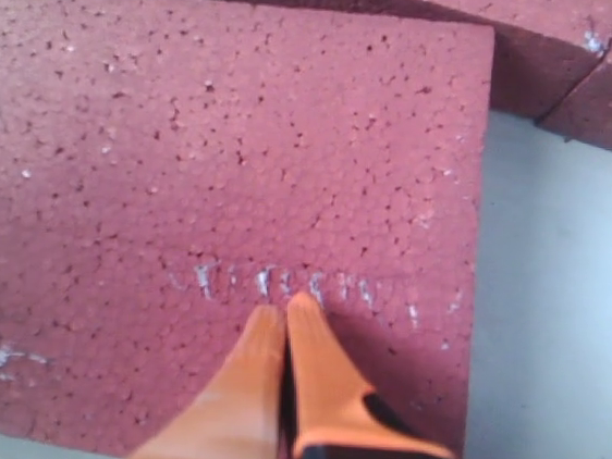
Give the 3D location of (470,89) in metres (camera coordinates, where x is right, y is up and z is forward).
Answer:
(0.039, 0.033, 0.128)

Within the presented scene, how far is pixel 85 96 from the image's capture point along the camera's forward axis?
13.5 centimetres

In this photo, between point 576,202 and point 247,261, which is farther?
point 576,202

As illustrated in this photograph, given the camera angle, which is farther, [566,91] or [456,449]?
[566,91]

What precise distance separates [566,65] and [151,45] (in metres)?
0.107

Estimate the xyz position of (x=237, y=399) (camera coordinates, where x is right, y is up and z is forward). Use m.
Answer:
(-0.010, -0.025, 0.079)

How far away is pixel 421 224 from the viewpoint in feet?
0.407

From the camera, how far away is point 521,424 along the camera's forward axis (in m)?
0.160

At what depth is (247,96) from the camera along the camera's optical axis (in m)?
0.132

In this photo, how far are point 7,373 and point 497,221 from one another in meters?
0.140

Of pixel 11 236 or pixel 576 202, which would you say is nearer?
pixel 11 236

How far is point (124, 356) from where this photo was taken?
4.90 inches

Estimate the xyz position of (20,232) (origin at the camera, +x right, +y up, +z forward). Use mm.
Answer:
(-70, -1, 131)

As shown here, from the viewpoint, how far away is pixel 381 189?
0.413 feet

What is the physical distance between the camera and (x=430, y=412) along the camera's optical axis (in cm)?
11.9

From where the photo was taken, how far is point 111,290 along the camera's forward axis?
12.7cm

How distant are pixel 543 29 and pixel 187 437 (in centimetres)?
12.2

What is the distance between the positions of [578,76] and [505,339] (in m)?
0.077

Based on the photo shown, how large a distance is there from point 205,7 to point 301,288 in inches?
3.00

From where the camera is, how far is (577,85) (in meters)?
0.145

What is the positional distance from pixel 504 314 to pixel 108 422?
113 mm
